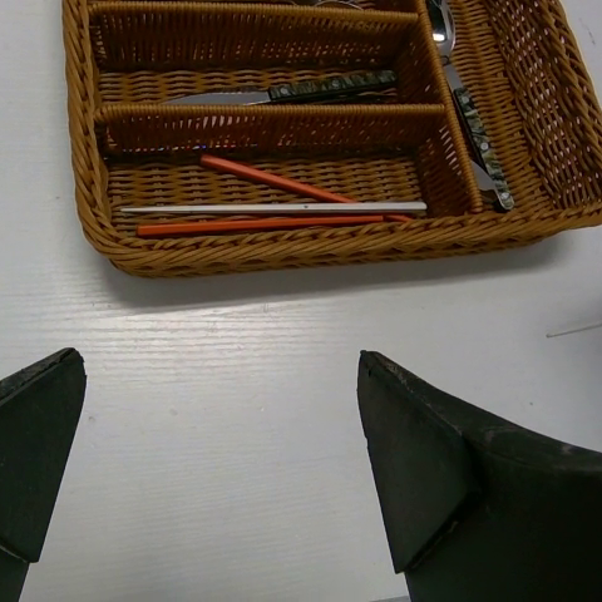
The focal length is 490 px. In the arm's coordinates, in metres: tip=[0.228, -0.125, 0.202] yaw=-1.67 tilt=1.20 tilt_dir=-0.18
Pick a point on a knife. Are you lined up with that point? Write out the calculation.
Knife: pixel (311, 90)
Going straight down, the gripper lands at: (177, 415)
Gap right in the image ≈ 0.098 m
Gap up in the image ≈ 0.258 m
Image right, in the arm's axes = (cos(yaw), sin(yaw)) = (cos(-1.67), sin(-1.67)) = (-0.099, -0.995)
Image up, in the arm's axes = (-sin(yaw), cos(yaw)) = (0.995, -0.099)
Move = gap right × image right + gap up × image up = 0.098 × (-0.099, -0.995) + 0.258 × (0.995, -0.099) = (0.247, -0.123) m
New position = tip + move = (0.228, -0.125) + (0.247, -0.123) = (0.475, -0.248) m
Length of the move = √(0.247² + (-0.123)²) = 0.276 m
Lined up (within 0.02 m)? 0.276 ≥ 0.02, so no
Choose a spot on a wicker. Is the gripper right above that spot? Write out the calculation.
Wicker: pixel (400, 149)
Going straight down, the gripper lands at: (177, 415)
Gap right in the image ≈ 0.176 m
Gap up in the image ≈ 0.219 m
Image right, in the arm's axes = (cos(yaw), sin(yaw)) = (cos(-1.67), sin(-1.67)) = (-0.099, -0.995)
Image up, in the arm's axes = (-sin(yaw), cos(yaw)) = (0.995, -0.099)
Move = gap right × image right + gap up × image up = 0.176 × (-0.099, -0.995) + 0.219 × (0.995, -0.099) = (0.200, -0.197) m
New position = tip + move = (0.228, -0.125) + (0.200, -0.197) = (0.428, -0.322) m
Length of the move = √(0.200² + (-0.197)²) = 0.281 m
Lined up (within 0.02 m)? 0.281 ≥ 0.02, so no
